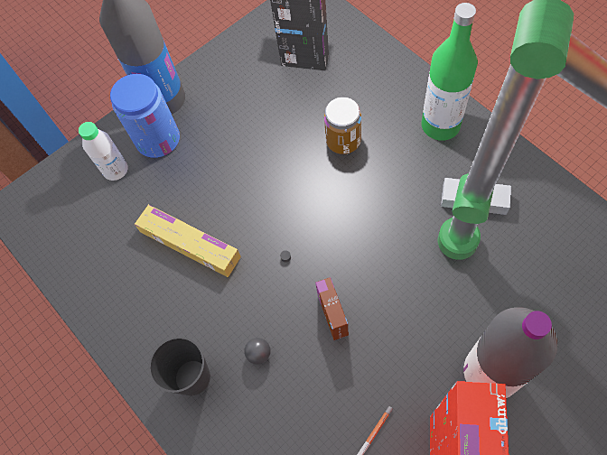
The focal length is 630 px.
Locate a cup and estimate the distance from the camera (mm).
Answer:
(179, 366), 1038 mm

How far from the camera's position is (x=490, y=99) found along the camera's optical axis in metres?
2.143

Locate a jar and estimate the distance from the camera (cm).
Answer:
[144,115], 109.8 cm

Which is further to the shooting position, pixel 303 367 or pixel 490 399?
pixel 303 367

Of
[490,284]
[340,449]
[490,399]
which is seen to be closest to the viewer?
[490,399]

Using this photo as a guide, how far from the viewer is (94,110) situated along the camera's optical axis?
2.248 m

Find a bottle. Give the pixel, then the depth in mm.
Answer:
(102, 152), 1121 mm

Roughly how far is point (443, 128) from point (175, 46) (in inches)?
58.35

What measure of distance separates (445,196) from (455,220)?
11.4cm

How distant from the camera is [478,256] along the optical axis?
1.085m

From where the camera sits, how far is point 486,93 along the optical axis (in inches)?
84.86

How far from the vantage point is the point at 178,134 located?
122.1cm

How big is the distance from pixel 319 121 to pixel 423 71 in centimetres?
23.9

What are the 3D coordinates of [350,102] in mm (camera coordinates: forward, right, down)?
(1122, 86, -225)

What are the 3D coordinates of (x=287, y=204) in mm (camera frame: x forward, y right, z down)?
(1157, -29, -43)

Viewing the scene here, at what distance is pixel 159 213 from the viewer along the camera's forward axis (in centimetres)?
112.8

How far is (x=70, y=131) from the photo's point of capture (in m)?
2.218

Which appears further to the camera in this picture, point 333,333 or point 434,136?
point 434,136

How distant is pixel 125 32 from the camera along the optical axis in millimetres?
1046

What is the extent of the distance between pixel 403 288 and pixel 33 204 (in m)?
0.706
